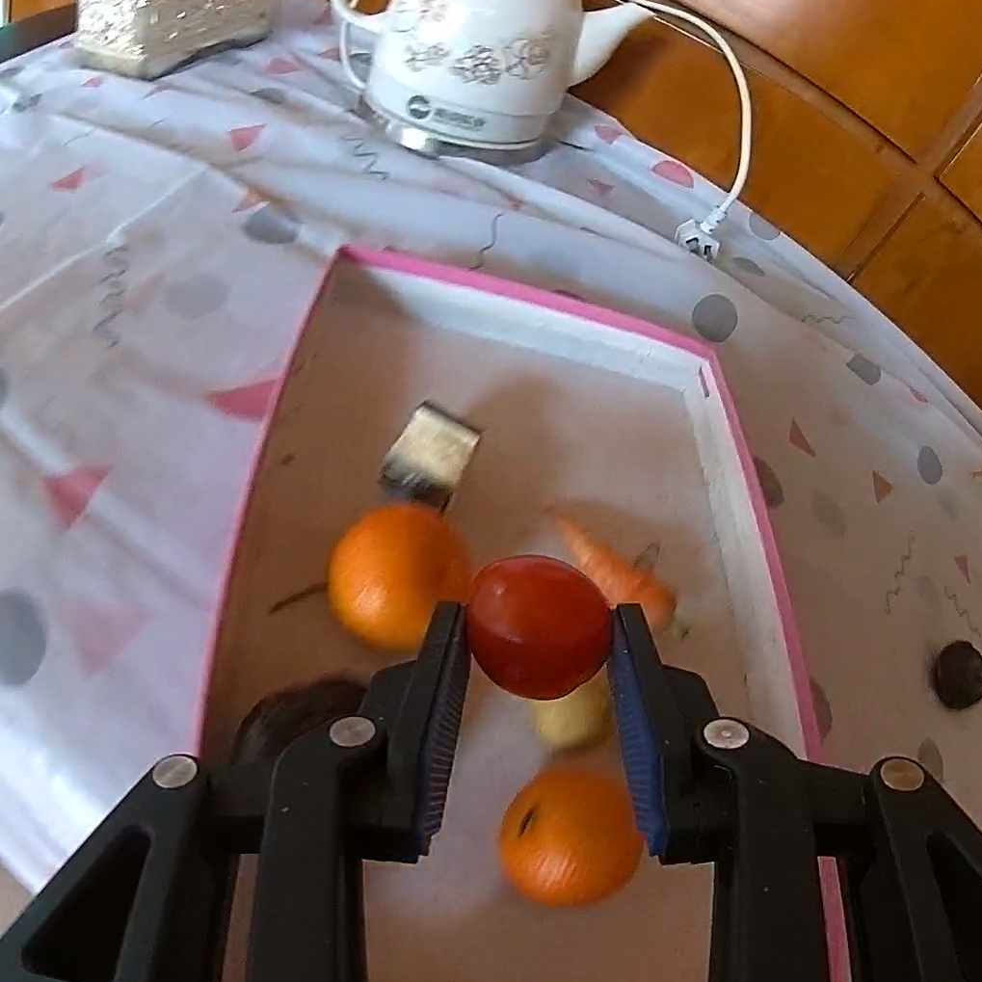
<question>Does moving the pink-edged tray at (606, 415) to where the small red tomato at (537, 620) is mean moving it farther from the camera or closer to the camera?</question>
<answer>Closer.</answer>
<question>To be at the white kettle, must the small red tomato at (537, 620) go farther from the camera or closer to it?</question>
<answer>Farther.</answer>
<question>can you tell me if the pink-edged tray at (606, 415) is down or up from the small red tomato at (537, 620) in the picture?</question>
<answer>Up.</answer>
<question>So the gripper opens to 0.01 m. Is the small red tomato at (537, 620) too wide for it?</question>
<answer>Yes.</answer>
